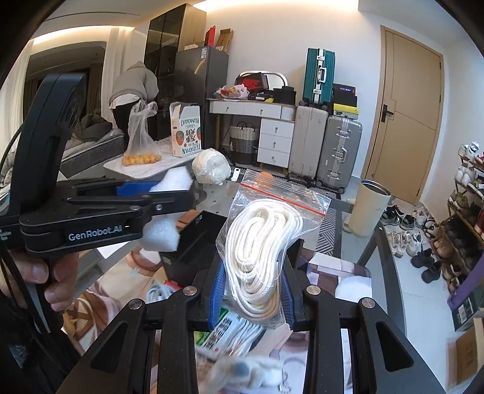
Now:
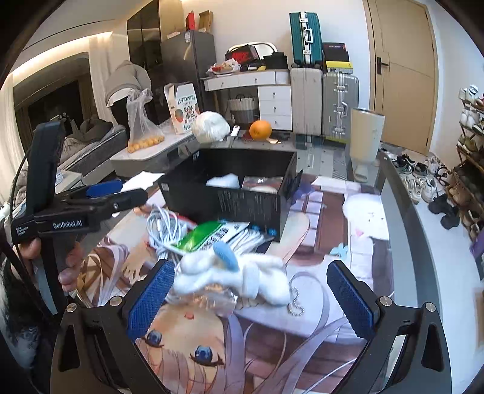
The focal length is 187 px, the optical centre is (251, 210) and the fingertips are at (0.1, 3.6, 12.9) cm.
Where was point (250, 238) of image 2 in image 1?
[251, 332]
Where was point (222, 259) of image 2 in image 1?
[237, 370]
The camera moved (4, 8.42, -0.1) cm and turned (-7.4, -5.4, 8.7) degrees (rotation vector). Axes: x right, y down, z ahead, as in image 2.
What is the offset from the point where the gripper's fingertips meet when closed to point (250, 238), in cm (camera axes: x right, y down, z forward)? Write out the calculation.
Same point in image 1: (251, 332)
Lens distortion: too large to triangulate
Estimated depth ≈ 20.2 cm
Right of the camera = (x − centre x) × depth / focal length = (250 − 251) × 20.2 / 187 = -0.1 cm
Down from the camera = (y − centre y) × depth / focal length = (238 − 210) × 20.2 / 187 = 3.0 cm
From the fingertips = (right, down, depth) − fingertips = (-0.1, 3.0, 20.2) − (0.1, 3.6, 12.9) = (-0.2, -0.6, 7.3) cm
Would closing now pinch that exact spot? no
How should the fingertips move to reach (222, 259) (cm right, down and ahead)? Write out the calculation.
Same point in image 1: (237, 370)
Lens distortion: too large to triangulate
Estimated depth ≈ 13.4 cm
Right of the camera ≈ -2.1 cm
Down from the camera ≈ 3.7 cm
From the fingertips = (right, down, depth) − fingertips = (-2.1, 3.7, 13.4) − (0.1, 3.6, 12.9) = (-2.2, 0.1, 0.5) cm
Would closing now pinch that exact spot? maybe
